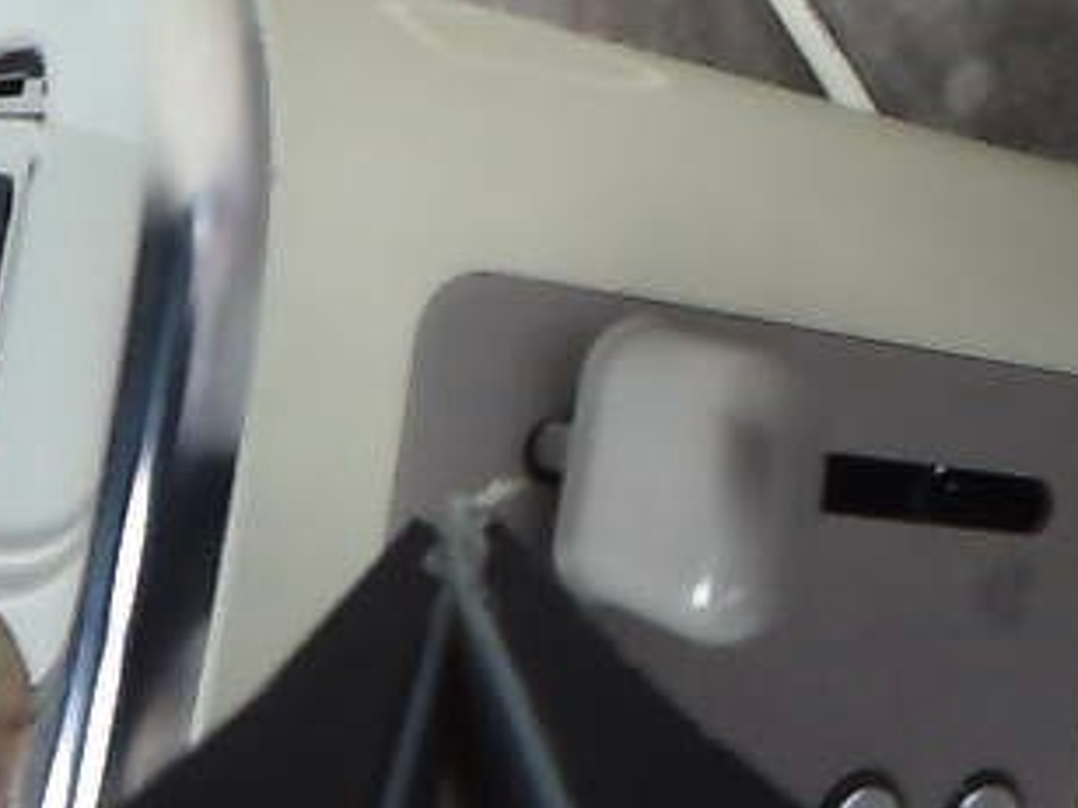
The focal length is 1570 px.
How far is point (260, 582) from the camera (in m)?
0.160
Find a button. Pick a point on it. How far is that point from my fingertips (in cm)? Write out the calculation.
Where the fingertips would meet: at (481, 547), depth ≈ 13.4 cm
Button: at (684, 477), depth ≈ 16.1 cm
Forward = object depth - fingertip depth = 16.1 - 13.4 = 2.7 cm
Right of the fingertips ≈ 2.1 cm
Down from the fingertips ≈ -0.2 cm
Total distance = √(forward² + right² + down²) = √(2.7² + 2.1² + (-0.2)²) = 3.4 cm
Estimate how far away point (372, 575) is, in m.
0.116
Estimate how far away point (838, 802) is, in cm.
19.7
